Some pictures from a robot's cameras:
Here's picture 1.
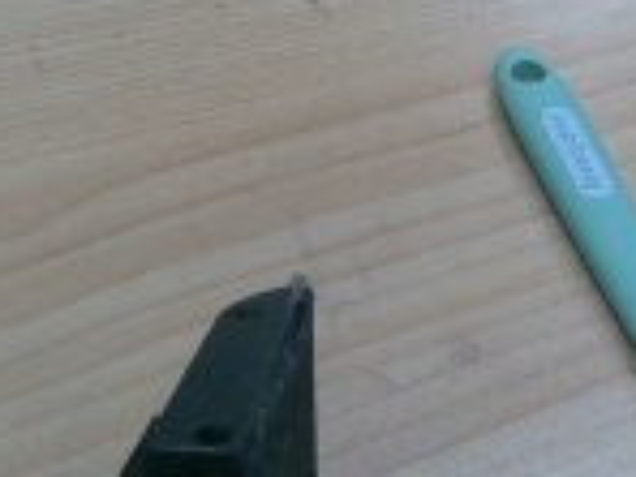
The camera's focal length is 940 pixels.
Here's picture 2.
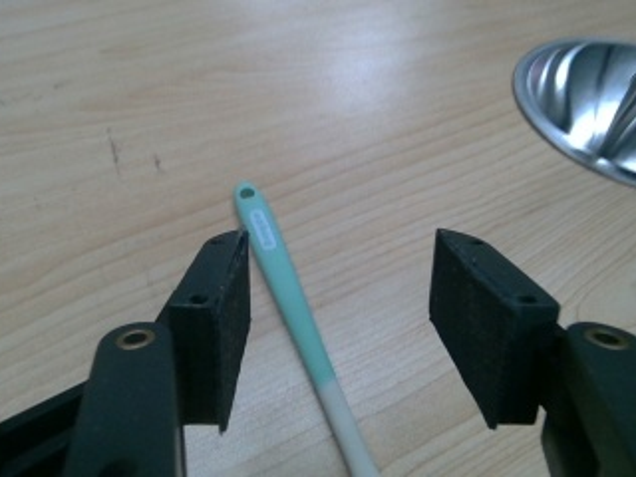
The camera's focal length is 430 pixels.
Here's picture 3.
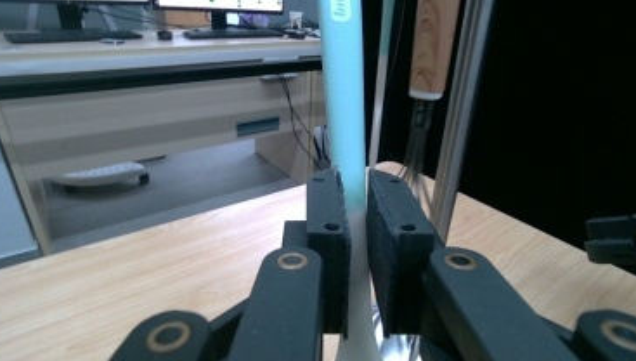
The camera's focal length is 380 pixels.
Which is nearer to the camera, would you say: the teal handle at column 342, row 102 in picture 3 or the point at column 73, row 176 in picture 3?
teal handle at column 342, row 102 in picture 3
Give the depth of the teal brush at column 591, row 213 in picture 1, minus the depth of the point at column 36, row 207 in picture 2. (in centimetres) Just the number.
-3.9
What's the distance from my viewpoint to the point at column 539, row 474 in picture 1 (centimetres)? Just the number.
15.1
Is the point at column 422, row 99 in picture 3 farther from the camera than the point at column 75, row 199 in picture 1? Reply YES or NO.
YES
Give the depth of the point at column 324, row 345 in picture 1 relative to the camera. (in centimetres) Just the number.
16.8
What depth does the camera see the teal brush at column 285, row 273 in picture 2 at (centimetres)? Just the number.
19.1
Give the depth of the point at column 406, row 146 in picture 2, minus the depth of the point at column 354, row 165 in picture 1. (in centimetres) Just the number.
5.8
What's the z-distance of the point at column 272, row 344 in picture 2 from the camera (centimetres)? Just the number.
18.0
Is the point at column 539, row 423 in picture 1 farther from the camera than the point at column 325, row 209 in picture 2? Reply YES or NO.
NO
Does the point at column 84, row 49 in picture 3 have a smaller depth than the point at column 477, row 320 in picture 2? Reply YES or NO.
NO
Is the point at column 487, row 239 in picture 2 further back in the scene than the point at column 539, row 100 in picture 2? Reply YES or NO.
NO
